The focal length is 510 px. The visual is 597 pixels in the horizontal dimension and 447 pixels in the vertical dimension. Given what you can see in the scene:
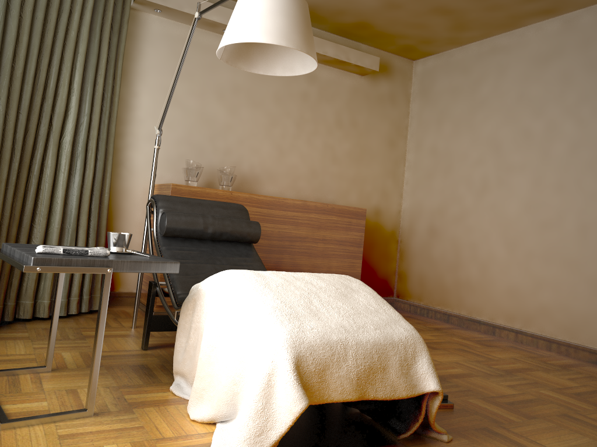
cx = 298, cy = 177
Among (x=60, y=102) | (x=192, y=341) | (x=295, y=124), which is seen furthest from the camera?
(x=295, y=124)

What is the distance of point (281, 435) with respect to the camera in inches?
56.4

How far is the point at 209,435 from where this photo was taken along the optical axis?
166 centimetres

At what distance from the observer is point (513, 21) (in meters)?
4.07

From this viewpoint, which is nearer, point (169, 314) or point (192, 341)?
point (192, 341)

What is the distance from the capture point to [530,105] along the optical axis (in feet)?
13.2

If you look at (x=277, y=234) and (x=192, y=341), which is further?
(x=277, y=234)

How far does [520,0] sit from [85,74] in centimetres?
304

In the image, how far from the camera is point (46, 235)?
3.04 m

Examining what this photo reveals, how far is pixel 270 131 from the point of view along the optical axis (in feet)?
14.3

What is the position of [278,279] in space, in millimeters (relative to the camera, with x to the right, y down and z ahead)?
(-72, 377, 1893)

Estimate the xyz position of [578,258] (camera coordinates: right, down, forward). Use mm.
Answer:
(1920, 556, 3536)

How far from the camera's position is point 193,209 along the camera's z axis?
2.92 metres

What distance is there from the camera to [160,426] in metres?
1.69

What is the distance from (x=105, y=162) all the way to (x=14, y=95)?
872 millimetres

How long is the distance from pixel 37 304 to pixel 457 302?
319cm

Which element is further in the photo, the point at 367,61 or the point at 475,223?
the point at 367,61

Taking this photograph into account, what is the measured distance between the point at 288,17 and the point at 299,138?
7.89 ft

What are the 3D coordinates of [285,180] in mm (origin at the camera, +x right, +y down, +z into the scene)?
(-108, 25, 4429)

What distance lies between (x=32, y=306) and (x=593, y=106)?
3.84 m

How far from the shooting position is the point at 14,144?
2711mm

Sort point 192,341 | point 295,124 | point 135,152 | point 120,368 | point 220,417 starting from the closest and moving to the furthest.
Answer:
point 220,417
point 192,341
point 120,368
point 135,152
point 295,124

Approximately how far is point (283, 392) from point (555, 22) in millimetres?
3647
